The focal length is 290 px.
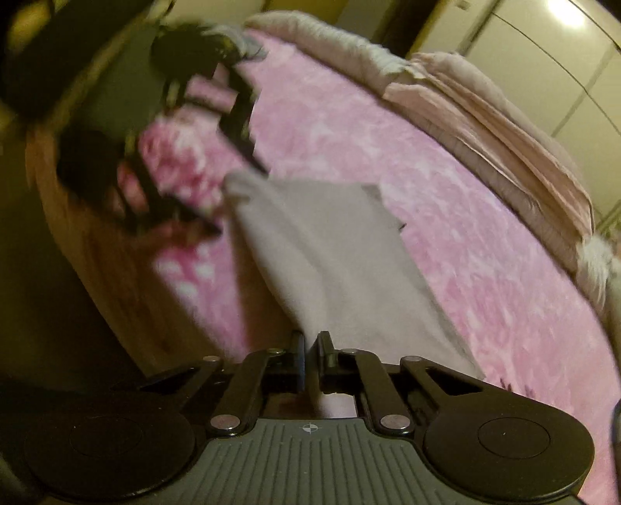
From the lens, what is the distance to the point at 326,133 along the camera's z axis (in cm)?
39.4

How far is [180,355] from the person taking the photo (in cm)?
14.4

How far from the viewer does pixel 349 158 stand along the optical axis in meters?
0.372

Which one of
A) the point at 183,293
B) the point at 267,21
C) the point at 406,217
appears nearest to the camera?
the point at 183,293

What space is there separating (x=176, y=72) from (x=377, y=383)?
154 millimetres

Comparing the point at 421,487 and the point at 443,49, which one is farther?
the point at 443,49

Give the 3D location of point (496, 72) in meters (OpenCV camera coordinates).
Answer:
(1.261, -1.343, 1.351)

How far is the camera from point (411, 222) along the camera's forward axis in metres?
0.335

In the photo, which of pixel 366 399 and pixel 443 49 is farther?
pixel 443 49

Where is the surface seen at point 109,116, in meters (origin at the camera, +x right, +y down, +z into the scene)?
(-0.096, -0.071, 0.097)

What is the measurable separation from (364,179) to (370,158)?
73mm

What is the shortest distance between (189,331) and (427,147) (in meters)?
0.634

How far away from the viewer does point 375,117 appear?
556mm

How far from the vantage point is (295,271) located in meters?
0.163

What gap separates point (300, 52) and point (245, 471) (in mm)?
939

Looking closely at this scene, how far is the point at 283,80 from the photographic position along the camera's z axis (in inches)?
18.77

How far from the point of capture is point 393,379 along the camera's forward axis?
8.5 cm

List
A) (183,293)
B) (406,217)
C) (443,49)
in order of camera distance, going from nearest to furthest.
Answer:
(183,293)
(406,217)
(443,49)

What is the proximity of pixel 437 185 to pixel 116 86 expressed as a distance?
49.5cm

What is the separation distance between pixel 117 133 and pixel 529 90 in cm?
232.4

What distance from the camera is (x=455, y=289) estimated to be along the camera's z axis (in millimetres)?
293

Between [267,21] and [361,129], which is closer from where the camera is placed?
[361,129]

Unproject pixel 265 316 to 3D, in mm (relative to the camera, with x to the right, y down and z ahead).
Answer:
(-26, 27, 158)
